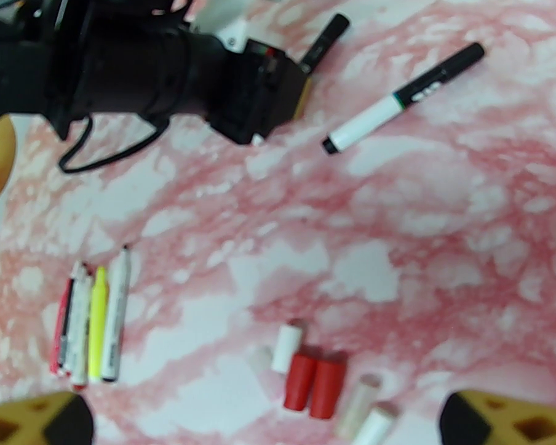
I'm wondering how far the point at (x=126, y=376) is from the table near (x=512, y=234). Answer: 33.8 centimeters
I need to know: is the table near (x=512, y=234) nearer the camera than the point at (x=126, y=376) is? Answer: Yes
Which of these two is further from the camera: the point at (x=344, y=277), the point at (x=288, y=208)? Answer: The point at (x=288, y=208)
